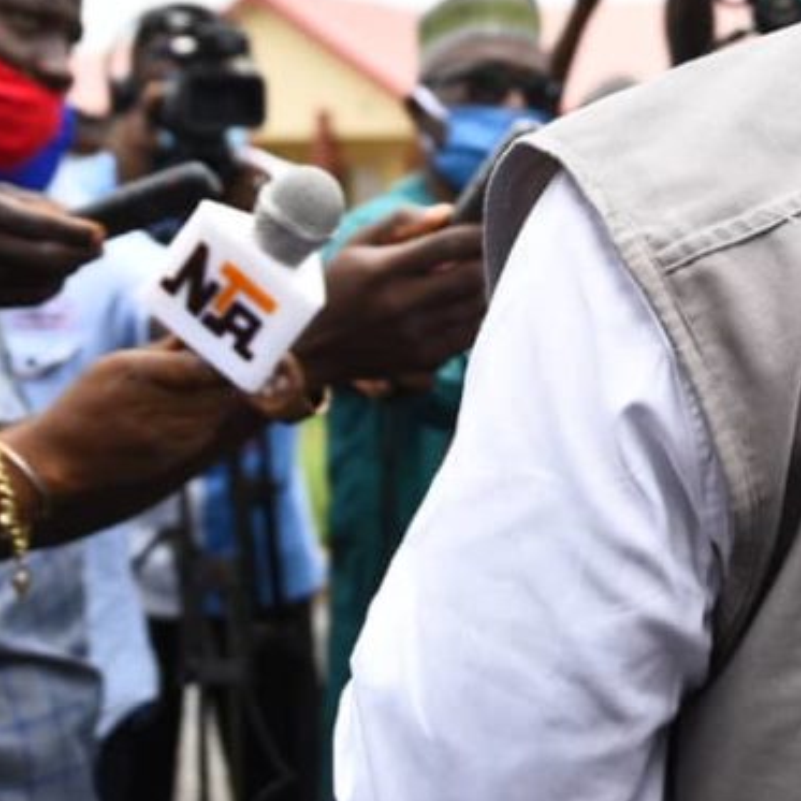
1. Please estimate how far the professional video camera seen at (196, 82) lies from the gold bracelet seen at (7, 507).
Approx. 4 feet
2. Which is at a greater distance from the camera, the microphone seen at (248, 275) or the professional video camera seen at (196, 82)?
The professional video camera
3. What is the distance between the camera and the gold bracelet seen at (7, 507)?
Approx. 4 feet
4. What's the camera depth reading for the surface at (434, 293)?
Approx. 5 feet
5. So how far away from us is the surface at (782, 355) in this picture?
Approx. 3 feet
